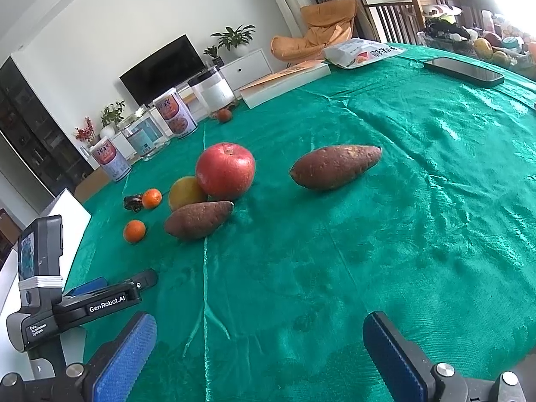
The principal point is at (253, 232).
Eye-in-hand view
Q1. Compute the position of the red apple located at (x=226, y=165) relative to the camera in cm. Axis convention: x forward, y left, z up.
A1. (27.4, 3.4, 7.9)

